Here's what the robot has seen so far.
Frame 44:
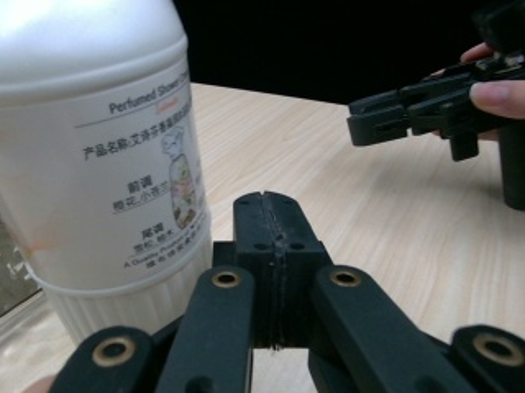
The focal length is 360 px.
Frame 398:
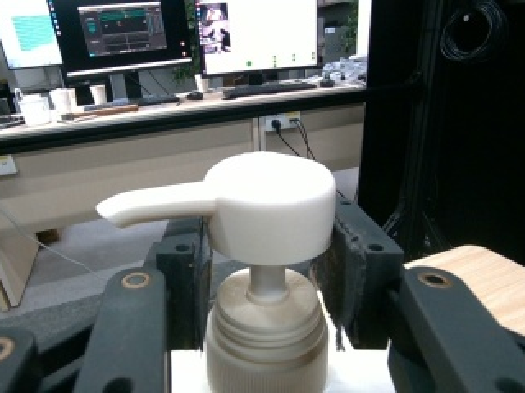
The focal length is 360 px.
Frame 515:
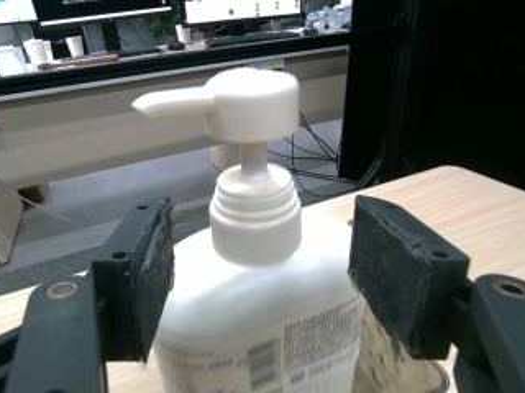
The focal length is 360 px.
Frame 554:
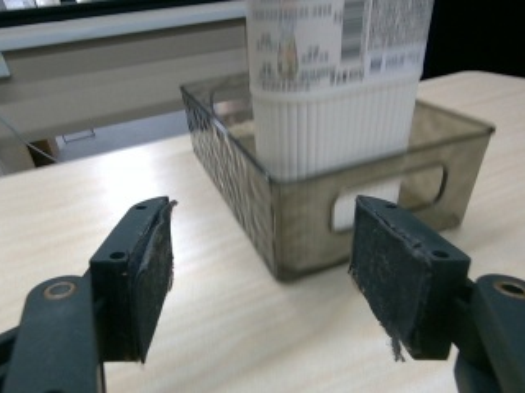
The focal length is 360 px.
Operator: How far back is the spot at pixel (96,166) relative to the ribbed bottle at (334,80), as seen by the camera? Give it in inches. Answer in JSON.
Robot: {"estimate_in": 8.1}
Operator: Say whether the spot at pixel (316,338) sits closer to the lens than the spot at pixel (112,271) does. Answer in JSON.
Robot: {"estimate": false}
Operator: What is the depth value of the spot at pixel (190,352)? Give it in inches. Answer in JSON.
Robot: {"estimate_in": 8.6}
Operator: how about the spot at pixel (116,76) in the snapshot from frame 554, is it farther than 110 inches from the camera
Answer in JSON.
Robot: {"estimate": false}
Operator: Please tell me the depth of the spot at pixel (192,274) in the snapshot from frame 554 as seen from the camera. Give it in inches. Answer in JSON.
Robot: {"estimate_in": 10.8}
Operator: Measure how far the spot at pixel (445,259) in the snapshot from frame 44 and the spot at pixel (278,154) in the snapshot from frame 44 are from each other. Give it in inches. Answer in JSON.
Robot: {"estimate_in": 8.0}
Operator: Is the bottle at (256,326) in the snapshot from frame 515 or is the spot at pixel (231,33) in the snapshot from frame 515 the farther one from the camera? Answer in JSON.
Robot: {"estimate": "spot at pixel (231,33) in the snapshot from frame 515"}
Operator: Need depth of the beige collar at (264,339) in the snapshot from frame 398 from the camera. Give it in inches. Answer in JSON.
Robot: {"estimate_in": 3.4}
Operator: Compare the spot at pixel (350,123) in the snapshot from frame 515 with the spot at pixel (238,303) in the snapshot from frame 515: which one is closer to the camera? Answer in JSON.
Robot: {"estimate": "spot at pixel (238,303) in the snapshot from frame 515"}
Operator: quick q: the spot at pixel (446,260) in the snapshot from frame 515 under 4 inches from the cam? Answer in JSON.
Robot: {"estimate": true}
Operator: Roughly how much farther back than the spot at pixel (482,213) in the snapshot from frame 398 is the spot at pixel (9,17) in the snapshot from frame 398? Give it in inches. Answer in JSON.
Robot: {"estimate_in": 81.4}
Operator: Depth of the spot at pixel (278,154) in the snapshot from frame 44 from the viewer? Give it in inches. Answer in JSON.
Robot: {"estimate_in": 16.2}
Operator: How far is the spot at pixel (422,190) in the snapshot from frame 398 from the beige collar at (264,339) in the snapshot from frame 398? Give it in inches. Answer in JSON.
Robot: {"estimate_in": 55.0}
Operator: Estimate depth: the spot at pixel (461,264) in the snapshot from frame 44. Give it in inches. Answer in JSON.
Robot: {"estimate_in": 10.7}
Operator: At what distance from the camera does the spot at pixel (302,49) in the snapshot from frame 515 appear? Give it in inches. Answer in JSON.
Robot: {"estimate_in": 44.8}
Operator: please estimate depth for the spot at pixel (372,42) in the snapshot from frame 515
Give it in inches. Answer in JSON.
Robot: {"estimate_in": 49.1}
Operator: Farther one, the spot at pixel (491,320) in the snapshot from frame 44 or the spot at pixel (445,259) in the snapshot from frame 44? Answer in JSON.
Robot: {"estimate": "spot at pixel (445,259) in the snapshot from frame 44"}
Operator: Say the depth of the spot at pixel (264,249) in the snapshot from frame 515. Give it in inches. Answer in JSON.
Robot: {"estimate_in": 5.6}
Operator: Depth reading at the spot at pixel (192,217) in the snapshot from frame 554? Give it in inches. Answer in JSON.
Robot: {"estimate_in": 13.1}
